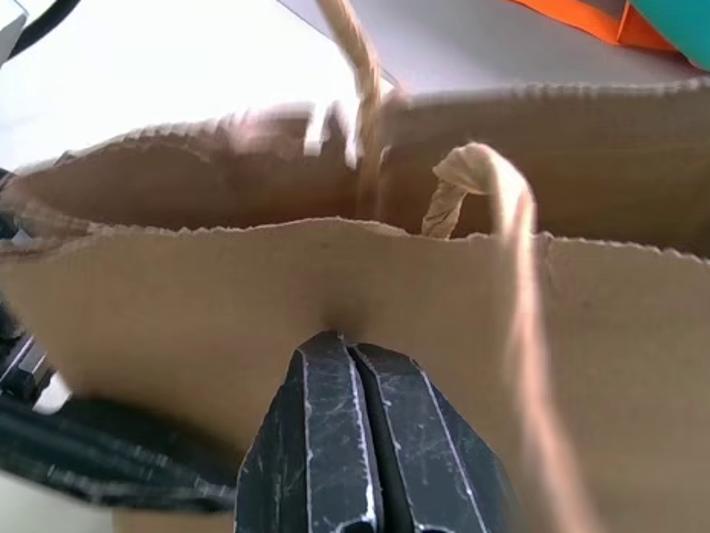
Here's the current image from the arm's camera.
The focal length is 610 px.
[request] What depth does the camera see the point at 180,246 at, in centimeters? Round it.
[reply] 10 centimeters
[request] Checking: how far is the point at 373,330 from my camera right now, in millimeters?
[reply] 100 millimeters
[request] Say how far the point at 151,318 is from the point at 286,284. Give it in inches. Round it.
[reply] 1 inch
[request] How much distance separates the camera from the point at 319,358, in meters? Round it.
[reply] 0.08 meters
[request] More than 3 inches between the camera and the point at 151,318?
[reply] Yes
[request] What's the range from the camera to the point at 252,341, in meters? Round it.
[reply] 0.11 meters
